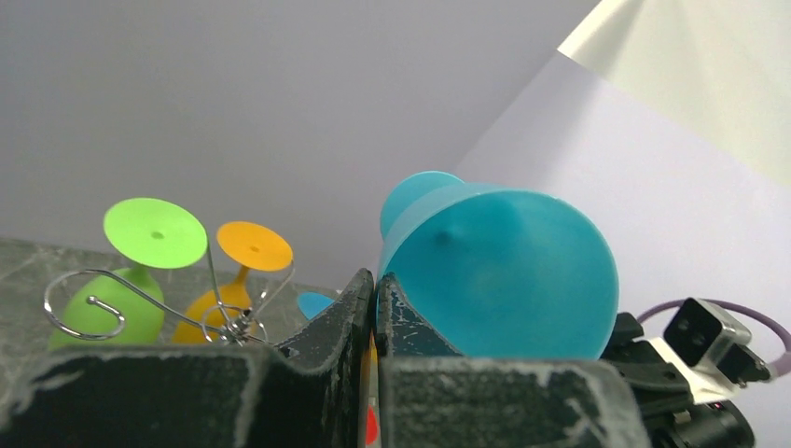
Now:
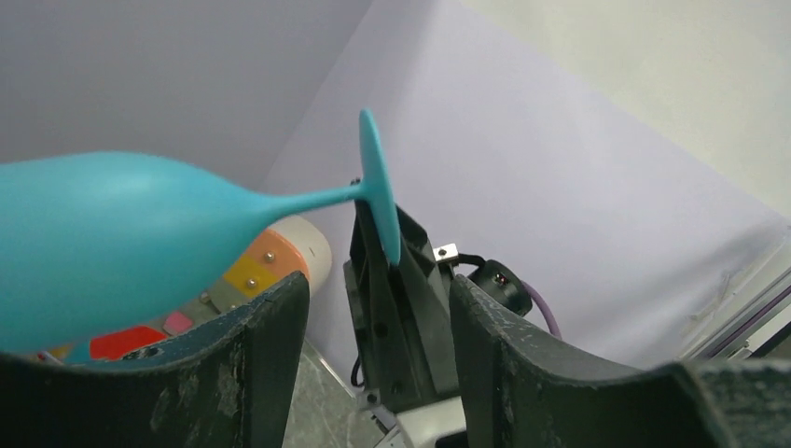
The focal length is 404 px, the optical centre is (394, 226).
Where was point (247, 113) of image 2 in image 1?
[394, 175]
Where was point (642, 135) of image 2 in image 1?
out of view
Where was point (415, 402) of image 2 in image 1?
moved
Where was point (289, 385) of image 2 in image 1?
on the gripper
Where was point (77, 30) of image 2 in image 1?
[286, 88]
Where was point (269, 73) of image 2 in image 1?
[422, 140]
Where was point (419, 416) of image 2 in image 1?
out of view
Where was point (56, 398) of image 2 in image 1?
on the gripper
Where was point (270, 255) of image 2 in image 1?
hidden
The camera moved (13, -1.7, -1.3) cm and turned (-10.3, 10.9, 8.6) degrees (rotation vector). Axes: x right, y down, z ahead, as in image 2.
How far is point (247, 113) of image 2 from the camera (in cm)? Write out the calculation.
Match in image 1: (394, 175)
Lens distortion: small
With the camera's turn undone = (394, 175) rotated by (10.3, -10.9, -8.6) degrees = (301, 103)
Disparity in x = 301 − 247 = 54 px
Pixels from centre = 301 − 394 = -93 px
Depth = (focal length × move right − pixels from centre × move ahead) / disparity = (404 × 13 − (-93) × (-1.3)) / 54 = (5252 − 120.9) / 54 = 5131.1 / 54 = 95.0 cm
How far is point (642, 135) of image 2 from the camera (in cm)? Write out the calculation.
Match in image 1: out of view, so can't triangulate
Estimated depth ≈ 80.3 cm
